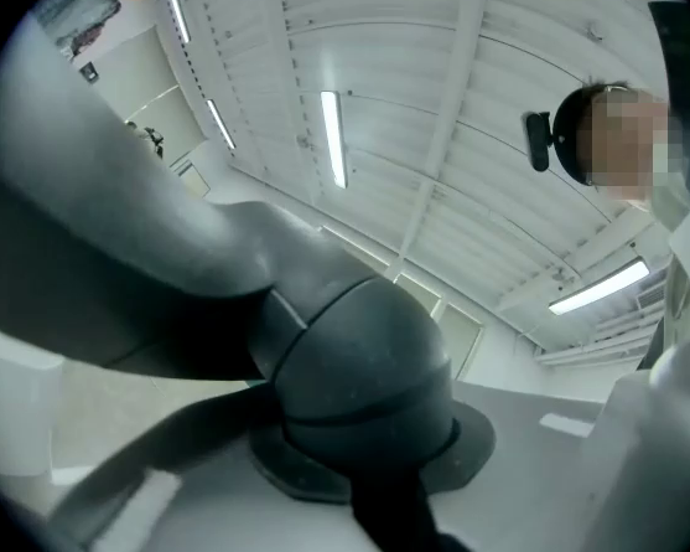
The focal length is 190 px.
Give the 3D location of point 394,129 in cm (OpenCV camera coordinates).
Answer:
(47.1, -148.1, 156.3)

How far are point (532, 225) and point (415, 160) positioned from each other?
1.360m

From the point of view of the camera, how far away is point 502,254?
5.856ft

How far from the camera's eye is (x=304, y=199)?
368.1 cm

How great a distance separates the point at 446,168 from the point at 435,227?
856mm

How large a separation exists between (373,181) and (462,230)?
51.94 inches

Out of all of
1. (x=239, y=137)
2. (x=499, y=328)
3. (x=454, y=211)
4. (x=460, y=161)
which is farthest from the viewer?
(x=239, y=137)

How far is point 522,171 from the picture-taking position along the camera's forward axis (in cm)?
103.7

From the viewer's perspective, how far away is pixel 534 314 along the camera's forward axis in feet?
6.378

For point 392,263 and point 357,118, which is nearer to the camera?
point 357,118

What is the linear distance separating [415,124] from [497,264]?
6.230ft

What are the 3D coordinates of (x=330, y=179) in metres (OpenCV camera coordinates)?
(-0.263, -1.595, 2.900)

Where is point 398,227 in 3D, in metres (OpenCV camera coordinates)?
(0.822, -0.758, 2.783)

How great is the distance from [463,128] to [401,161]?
77.8cm

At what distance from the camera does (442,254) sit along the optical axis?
2542 mm

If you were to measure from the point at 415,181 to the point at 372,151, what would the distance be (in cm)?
62.7

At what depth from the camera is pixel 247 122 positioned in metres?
2.922

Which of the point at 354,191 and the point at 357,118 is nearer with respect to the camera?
the point at 357,118

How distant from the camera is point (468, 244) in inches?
81.30

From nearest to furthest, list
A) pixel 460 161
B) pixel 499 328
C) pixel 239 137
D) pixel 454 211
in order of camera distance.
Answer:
pixel 460 161 → pixel 454 211 → pixel 499 328 → pixel 239 137

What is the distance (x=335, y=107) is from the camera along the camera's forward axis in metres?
1.390

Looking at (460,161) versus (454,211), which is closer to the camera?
(460,161)

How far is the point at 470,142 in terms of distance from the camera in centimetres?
118.3
